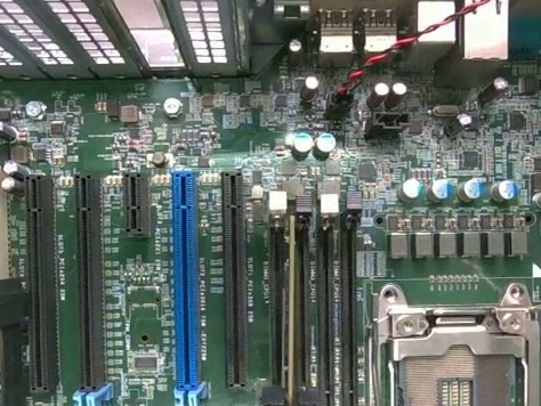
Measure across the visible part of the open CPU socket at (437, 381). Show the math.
True size ≈ 7.3 cm
Edges: (377, 381), (540, 381)
Apparent size = 540 - 377 = 163 px
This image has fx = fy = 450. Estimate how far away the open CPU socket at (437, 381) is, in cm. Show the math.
Depth = focal length * true size / apparent size = 450 * 7.3 / 163 = 20.2 cm
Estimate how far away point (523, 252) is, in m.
0.192
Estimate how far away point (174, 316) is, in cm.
19.5
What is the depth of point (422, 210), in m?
0.196
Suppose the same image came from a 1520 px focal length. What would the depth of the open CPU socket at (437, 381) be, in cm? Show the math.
Depth = focal length * true size / apparent size = 1520 * 7.3 / 163 = 68.1 cm
